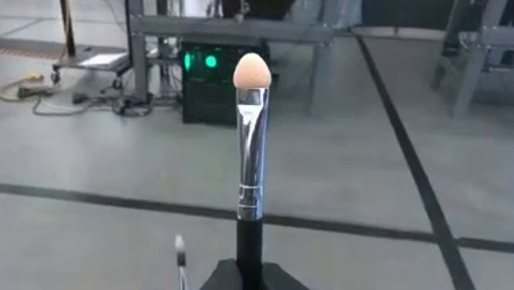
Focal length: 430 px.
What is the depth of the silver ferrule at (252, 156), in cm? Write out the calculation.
True size: about 2.9 cm
Endpoints: (252, 89), (252, 220)
Size in pixels = 220 - 89 = 131 px
Distance from the camera = focal length * true size / size in pixels = 430 * 2.9 / 131 = 9.5 cm
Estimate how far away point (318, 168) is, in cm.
218.3
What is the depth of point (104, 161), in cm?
222.7
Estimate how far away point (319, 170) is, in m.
2.16
